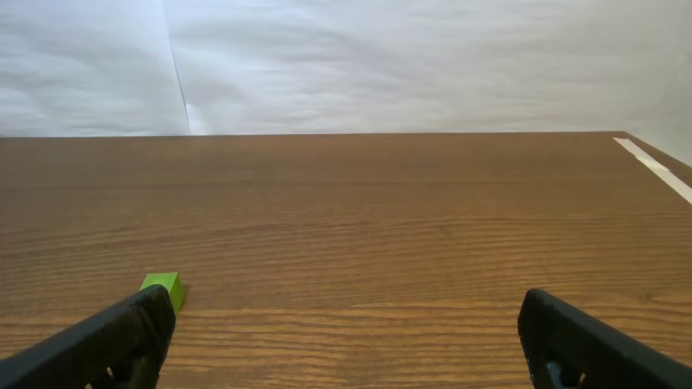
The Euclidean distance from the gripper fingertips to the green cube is 26.2 centimetres.
